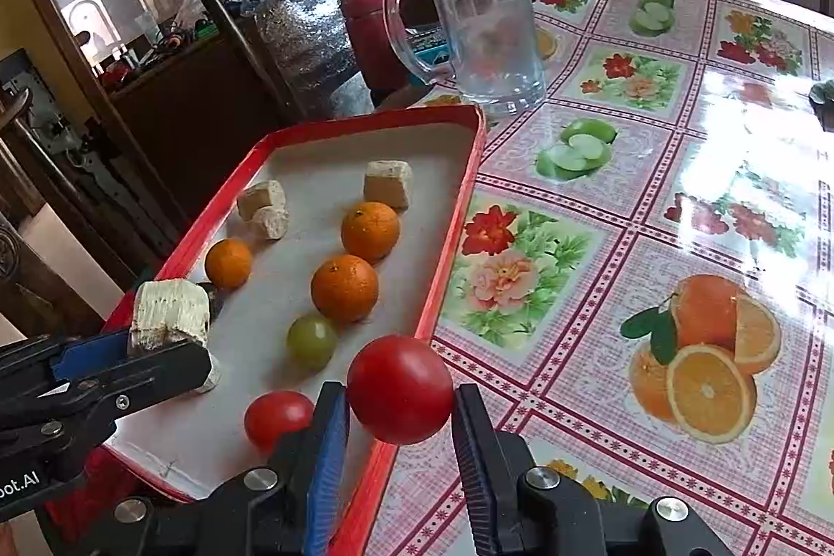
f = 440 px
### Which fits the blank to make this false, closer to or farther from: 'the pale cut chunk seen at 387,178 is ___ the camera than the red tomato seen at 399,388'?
closer to

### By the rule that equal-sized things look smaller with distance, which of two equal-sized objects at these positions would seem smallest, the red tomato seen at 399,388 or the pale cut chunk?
the pale cut chunk

